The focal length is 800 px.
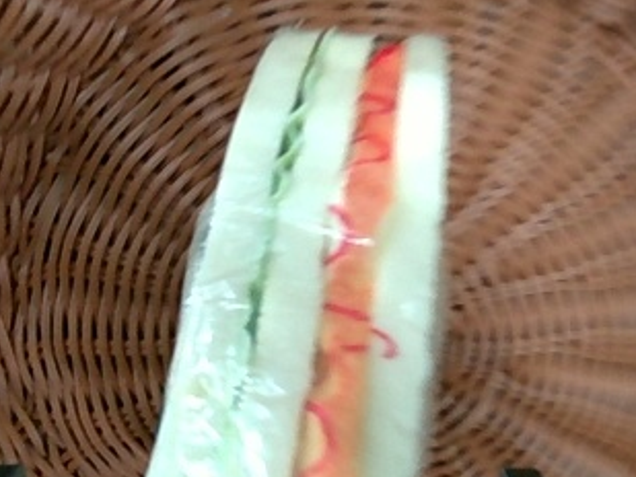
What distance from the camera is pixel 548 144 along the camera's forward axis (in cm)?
23.0

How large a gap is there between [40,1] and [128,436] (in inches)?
5.22

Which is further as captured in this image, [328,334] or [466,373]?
[466,373]

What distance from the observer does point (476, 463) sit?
0.251 metres

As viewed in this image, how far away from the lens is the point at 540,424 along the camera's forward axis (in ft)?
0.811

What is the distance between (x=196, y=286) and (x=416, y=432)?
53 millimetres

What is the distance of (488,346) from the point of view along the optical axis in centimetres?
24.1

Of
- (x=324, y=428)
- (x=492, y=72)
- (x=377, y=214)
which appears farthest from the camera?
(x=492, y=72)

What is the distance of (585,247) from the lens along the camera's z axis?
9.26 inches

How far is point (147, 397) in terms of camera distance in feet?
0.818

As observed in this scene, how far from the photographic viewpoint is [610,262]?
23.6 cm

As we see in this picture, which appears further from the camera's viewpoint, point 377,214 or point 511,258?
point 511,258

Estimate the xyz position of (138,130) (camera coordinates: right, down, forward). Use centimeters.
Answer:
(-5.2, -3.2, 23.4)

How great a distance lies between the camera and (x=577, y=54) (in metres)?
0.226

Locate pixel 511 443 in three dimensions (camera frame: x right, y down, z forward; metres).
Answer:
(0.060, 0.064, 0.249)

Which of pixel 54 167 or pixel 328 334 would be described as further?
pixel 54 167

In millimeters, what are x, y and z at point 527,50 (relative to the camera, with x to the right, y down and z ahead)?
(60, -54, 225)

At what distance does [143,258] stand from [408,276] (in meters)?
0.101

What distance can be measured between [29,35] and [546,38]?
0.141 m

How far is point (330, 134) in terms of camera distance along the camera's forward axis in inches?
7.23

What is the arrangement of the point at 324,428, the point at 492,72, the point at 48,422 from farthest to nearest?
the point at 48,422, the point at 492,72, the point at 324,428

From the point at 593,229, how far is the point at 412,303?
3.68 inches

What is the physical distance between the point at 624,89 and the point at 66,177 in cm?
16.5
